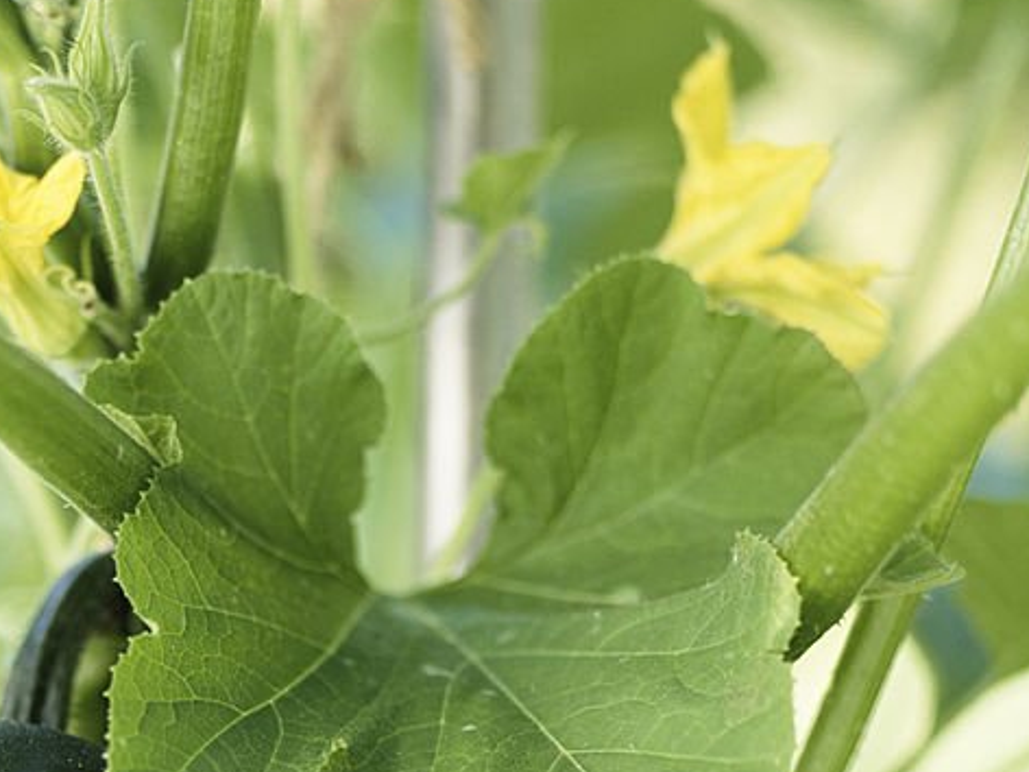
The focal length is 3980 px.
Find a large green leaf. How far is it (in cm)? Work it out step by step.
Location: (504, 664)
Edge pixels: (129, 589), (785, 616)
Size in pixels = √((785 - 129)² + (616 - 589)²) = 657 px
True size ≈ 8.6 cm
Depth = focal length × true size / size in pixels = 3980 × 8.6 / 657 = 52.1 cm
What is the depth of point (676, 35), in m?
0.822
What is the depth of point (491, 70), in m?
0.693
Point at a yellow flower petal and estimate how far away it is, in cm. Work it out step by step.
Location: (759, 221)
Edge pixels: (676, 90), (853, 367)
Size in pixels = √((853 - 676)² + (367 - 90)²) = 329 px
True size ≈ 5.1 cm
Depth = focal length × true size / size in pixels = 3980 × 5.1 / 329 = 61.7 cm
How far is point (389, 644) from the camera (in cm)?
54.2
